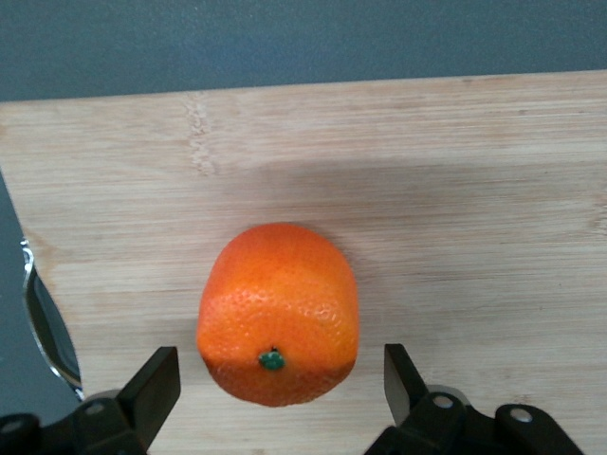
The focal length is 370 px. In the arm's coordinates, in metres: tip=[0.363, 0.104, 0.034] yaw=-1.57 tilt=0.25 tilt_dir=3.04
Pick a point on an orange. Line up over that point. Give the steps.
Orange: at (278, 313)
Where the gripper would land: (283, 370)
Error right in the picture ≈ 0.003 m
Error up in the picture ≈ 0.045 m
Picture right, in the arm's axes = (cos(yaw), sin(yaw)) = (cos(-1.57), sin(-1.57)) = (0.001, -1.000)
Picture up, in the arm's axes = (-sin(yaw), cos(yaw)) = (1.000, 0.001)
Move = error right × picture right + error up × picture up = 0.003 × (0.001, -1.000) + 0.045 × (1.000, 0.001) = (0.045, -0.003) m
Target = tip + move = (0.363, 0.104) + (0.045, -0.003) = (0.408, 0.101) m
Length of the move = √(0.045² + (-0.003)²) = 0.045 m
Lined up before the move (within 0.02 m)? 0.045 ≥ 0.02, so no
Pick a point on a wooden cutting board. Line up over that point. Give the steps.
Wooden cutting board: at (446, 189)
Where the gripper would land: (283, 370)
Error right in the picture ≈ 0.074 m
Error up in the picture ≈ 0.075 m
Picture right, in the arm's axes = (cos(yaw), sin(yaw)) = (cos(-1.57), sin(-1.57)) = (0.001, -1.000)
Picture up, in the arm's axes = (-sin(yaw), cos(yaw)) = (1.000, 0.001)
Move = error right × picture right + error up × picture up = 0.074 × (0.001, -1.000) + 0.075 × (1.000, 0.001) = (0.075, -0.074) m
Target = tip + move = (0.363, 0.104) + (0.075, -0.074) = (0.438, 0.030) m
Length of the move = √(0.075² + (-0.074)²) = 0.105 m
Lined up before the move (within 0.02 m)? 0.105 ≥ 0.02, so no
